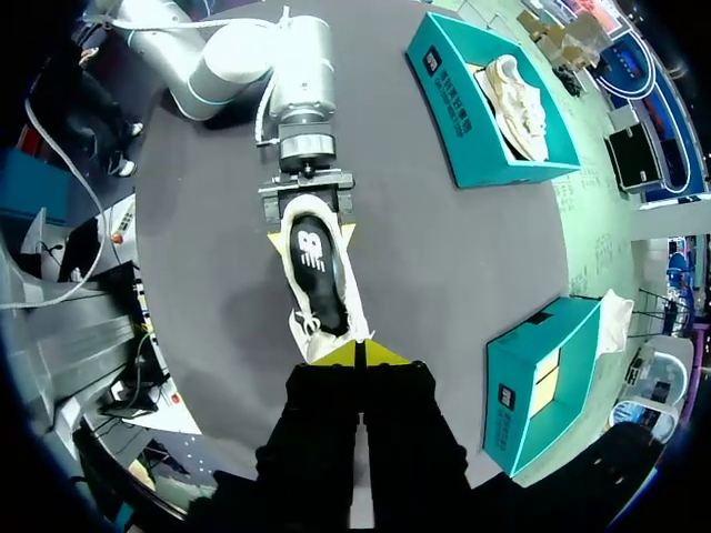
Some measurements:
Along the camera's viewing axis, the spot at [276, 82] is 24.8 cm out.
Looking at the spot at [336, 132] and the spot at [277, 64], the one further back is the spot at [336, 132].
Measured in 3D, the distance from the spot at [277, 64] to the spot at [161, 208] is 31.3 cm.
